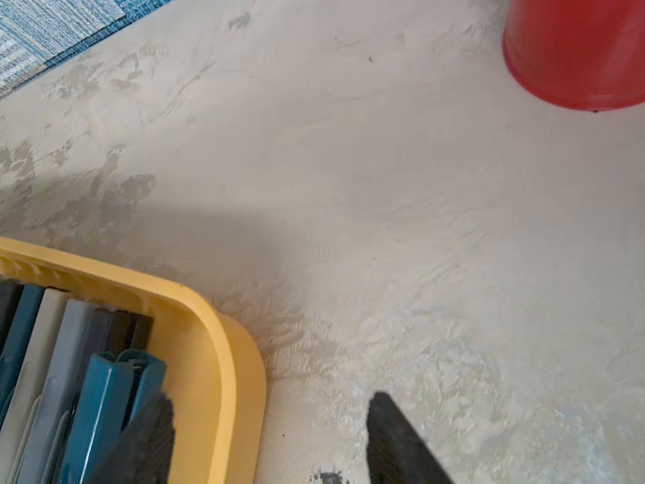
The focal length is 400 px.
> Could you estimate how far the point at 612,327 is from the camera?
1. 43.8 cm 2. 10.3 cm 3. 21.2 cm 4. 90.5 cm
3. 21.2 cm
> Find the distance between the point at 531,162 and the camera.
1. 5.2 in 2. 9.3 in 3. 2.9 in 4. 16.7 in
2. 9.3 in
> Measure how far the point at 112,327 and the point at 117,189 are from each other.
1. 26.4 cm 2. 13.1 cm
2. 13.1 cm
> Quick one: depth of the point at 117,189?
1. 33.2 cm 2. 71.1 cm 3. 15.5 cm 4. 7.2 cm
1. 33.2 cm
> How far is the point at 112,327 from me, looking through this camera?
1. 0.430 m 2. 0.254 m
2. 0.254 m
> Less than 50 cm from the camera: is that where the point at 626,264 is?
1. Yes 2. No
1. Yes
